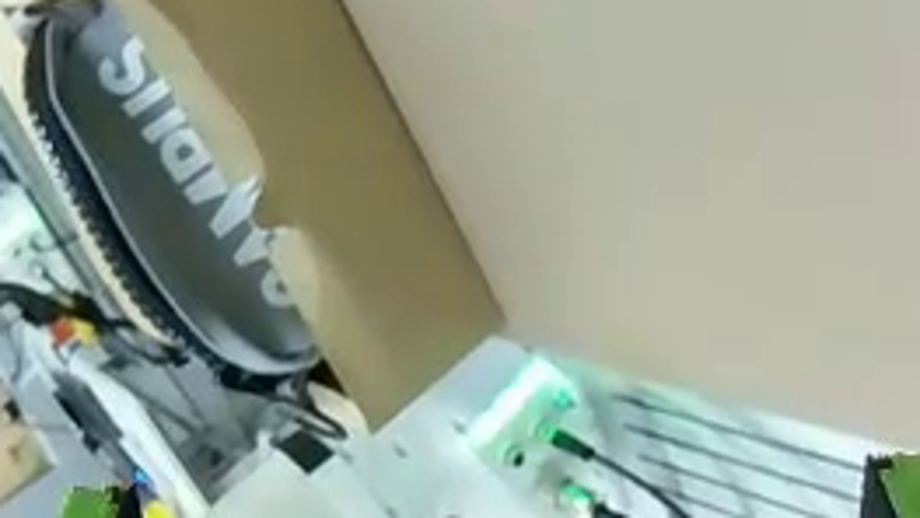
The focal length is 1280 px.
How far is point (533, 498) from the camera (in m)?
0.90
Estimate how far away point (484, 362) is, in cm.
89.1
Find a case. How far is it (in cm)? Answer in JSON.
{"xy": [180, 211], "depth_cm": 59.3}
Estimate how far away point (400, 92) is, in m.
0.54
